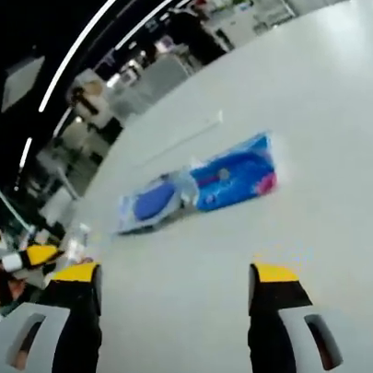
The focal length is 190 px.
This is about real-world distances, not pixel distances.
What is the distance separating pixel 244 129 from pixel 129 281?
338mm

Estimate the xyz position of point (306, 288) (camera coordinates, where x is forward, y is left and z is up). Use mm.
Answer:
(137, -111, -94)

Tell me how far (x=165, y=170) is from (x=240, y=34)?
9.479ft

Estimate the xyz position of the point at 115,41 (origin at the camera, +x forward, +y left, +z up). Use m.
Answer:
(3.519, 1.637, 3.480)

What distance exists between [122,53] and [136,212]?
3448mm

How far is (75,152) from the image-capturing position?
4.36 m

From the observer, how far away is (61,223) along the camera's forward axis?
68.94 inches

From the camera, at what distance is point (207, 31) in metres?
2.06

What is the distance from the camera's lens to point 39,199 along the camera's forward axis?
13.515 feet

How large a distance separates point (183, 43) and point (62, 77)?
3.22 meters

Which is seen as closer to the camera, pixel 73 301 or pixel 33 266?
pixel 73 301

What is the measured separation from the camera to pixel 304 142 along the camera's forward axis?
23.3 centimetres

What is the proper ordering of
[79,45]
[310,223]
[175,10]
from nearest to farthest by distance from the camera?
[310,223] → [175,10] → [79,45]

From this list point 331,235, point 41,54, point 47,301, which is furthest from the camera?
point 41,54

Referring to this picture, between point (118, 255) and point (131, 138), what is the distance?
0.63 m

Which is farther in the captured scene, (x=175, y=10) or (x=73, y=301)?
(x=175, y=10)

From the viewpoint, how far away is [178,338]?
17.9 cm

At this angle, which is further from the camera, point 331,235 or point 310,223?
point 310,223

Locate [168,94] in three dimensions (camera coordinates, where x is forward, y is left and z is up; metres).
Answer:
(0.959, 0.092, 0.491)

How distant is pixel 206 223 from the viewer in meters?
0.27

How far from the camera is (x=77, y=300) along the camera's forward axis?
61 millimetres

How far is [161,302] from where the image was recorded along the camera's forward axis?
229 mm

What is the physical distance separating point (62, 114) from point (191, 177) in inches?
194.23
